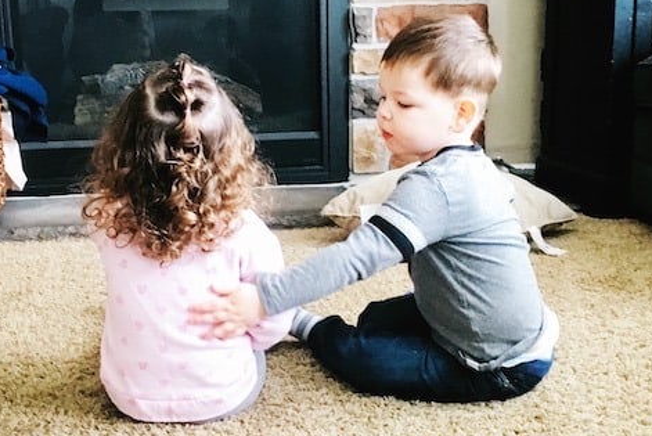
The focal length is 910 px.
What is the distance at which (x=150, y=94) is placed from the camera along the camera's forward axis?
1.02 metres

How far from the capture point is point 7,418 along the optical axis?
1.14 metres

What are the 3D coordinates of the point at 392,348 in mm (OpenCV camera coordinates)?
(87, 170, 1194)

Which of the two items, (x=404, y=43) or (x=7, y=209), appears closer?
(x=404, y=43)

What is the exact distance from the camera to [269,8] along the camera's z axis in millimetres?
2456

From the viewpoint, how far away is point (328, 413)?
1149 millimetres

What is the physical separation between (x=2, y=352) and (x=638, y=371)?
919 millimetres

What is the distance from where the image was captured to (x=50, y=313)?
60.1 inches

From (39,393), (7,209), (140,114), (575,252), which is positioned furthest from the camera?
(7,209)

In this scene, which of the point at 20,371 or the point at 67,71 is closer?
the point at 20,371

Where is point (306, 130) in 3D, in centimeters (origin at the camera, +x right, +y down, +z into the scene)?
(-5, -24, 252)

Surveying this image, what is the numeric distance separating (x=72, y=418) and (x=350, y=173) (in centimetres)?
150

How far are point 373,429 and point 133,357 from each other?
300 millimetres

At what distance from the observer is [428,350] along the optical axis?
1.19 meters

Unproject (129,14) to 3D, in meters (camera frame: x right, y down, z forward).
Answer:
(-0.52, -0.54, 2.41)

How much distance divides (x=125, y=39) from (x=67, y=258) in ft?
2.58

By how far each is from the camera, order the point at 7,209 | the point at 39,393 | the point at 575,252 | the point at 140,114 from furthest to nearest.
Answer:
the point at 7,209, the point at 575,252, the point at 39,393, the point at 140,114

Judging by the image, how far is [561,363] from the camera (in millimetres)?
1294

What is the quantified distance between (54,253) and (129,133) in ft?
3.13

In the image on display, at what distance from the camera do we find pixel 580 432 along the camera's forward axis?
3.57 ft

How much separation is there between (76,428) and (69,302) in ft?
1.64

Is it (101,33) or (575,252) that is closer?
(575,252)

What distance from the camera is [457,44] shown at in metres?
1.11
